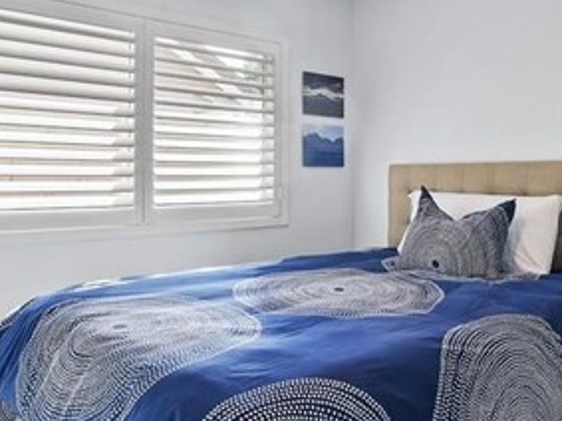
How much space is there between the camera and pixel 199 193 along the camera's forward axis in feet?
12.0

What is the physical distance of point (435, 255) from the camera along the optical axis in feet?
8.66

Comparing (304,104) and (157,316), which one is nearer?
(157,316)

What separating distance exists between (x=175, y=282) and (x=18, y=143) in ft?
3.88

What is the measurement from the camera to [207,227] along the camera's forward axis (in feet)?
12.1

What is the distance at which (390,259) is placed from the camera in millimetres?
3079

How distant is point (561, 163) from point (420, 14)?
1.50 m

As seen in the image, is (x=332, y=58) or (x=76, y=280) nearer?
(x=76, y=280)

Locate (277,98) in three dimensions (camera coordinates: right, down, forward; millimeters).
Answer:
(-7, -763, 3948)

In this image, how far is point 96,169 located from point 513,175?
7.43 feet

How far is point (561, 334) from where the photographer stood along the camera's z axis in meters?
2.02

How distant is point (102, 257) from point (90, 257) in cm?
6

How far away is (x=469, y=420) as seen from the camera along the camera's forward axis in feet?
5.23

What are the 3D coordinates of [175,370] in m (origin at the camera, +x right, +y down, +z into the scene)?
(-0.24, 0.38, 1.50)

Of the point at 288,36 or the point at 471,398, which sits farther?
the point at 288,36

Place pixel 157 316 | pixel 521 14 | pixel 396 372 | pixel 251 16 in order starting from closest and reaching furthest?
pixel 396 372 → pixel 157 316 → pixel 521 14 → pixel 251 16

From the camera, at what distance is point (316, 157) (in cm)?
417

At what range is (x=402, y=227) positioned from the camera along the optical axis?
12.3 feet

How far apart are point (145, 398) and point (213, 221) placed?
7.50 feet

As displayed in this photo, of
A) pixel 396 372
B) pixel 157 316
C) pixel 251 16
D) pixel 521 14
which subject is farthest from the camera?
pixel 251 16

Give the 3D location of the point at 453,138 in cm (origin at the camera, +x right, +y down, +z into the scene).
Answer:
(110, -46, 356)

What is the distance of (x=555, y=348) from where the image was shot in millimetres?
1964

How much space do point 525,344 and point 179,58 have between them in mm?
2574
